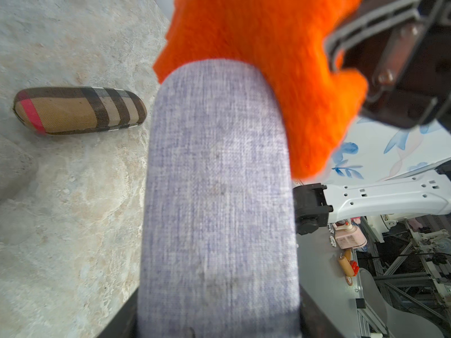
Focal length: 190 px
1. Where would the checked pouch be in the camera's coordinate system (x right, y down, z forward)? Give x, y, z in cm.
[-20.0, -6.9, 22.8]
